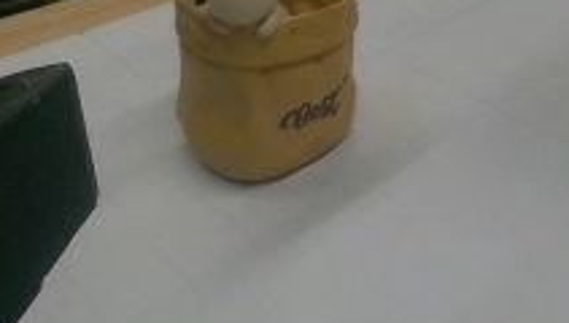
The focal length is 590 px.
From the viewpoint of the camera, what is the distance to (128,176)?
27.8 cm

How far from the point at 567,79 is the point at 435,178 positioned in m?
0.124

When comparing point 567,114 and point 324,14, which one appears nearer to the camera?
point 324,14

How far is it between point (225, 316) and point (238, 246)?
33 mm

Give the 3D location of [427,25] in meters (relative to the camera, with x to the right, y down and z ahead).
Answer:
(0.096, -0.091, 0.379)

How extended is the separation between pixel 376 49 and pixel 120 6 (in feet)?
0.687

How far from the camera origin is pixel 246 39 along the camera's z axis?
222 mm

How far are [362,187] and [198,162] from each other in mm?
79

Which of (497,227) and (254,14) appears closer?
(254,14)

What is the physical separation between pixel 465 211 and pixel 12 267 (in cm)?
20.7

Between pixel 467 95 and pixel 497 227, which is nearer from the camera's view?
pixel 497 227

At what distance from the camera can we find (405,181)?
0.265m

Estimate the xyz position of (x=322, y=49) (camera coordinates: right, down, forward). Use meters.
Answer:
(0.016, -0.046, 0.238)

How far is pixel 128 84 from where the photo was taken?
33.8cm

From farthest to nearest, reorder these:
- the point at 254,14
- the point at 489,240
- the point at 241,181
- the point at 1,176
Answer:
the point at 241,181, the point at 489,240, the point at 254,14, the point at 1,176

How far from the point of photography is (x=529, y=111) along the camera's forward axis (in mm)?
300

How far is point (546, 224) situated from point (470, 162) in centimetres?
4.8

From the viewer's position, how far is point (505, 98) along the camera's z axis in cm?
31.0

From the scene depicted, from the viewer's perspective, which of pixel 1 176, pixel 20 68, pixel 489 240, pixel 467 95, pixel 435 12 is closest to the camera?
pixel 1 176

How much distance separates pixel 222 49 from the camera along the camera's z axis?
22.8 centimetres

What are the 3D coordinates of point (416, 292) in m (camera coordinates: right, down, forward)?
(0.050, 0.049, 0.218)

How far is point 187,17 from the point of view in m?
0.232

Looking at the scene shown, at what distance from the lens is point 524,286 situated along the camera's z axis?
8.49 inches
